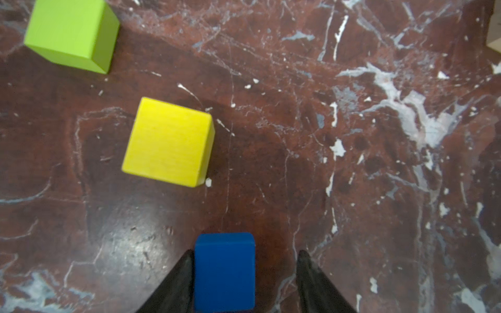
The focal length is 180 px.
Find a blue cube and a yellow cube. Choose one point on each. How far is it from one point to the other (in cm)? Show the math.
Blue cube: pixel (216, 278), depth ≈ 8.2 cm
Yellow cube: pixel (167, 154), depth ≈ 7.3 cm
Difference across the image ≈ 5.7 cm
Depth difference = 8.2 - 7.3 = 0.9 cm
Distance = sqrt(difference across the image^2 + depth difference^2) = sqrt(5.7^2 + 0.9^2) = 5.8 cm
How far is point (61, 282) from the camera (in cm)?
9.1
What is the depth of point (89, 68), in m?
0.097
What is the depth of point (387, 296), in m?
0.110
